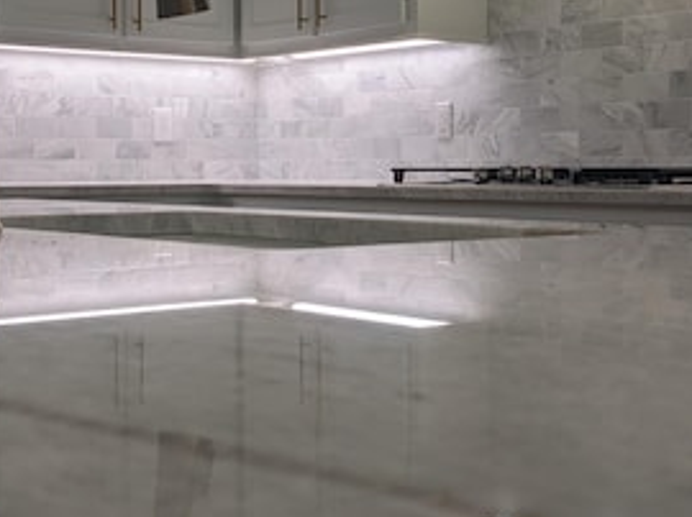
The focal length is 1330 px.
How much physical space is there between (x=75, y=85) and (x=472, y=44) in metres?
1.39

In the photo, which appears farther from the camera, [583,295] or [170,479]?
[583,295]

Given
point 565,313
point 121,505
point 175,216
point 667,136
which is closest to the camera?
point 121,505

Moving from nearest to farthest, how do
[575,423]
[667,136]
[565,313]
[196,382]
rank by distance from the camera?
[575,423]
[196,382]
[565,313]
[667,136]

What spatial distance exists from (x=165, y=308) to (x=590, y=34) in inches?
136

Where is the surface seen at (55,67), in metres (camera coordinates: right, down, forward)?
(-0.99, -0.65, 4.48)

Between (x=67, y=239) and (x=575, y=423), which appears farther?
(x=67, y=239)

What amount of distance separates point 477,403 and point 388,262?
0.45 m

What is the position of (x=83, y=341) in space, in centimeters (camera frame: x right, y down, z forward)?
(-9, 3, 44)

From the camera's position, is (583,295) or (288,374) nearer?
(288,374)

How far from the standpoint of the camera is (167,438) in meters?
0.28

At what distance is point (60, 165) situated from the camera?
177 inches

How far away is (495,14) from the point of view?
13.4 ft

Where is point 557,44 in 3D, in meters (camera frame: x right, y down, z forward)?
(0.62, -0.63, 3.92)

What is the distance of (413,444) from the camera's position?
28 cm

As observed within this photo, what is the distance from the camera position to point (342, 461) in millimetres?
262

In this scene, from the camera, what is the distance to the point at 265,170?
4.96 meters

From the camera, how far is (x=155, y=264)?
0.77 meters

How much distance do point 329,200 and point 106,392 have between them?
3.65 metres

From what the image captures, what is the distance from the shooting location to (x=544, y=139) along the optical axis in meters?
3.96

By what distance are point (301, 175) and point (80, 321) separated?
434 cm

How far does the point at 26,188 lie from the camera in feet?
13.9

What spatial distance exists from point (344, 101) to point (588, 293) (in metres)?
4.05
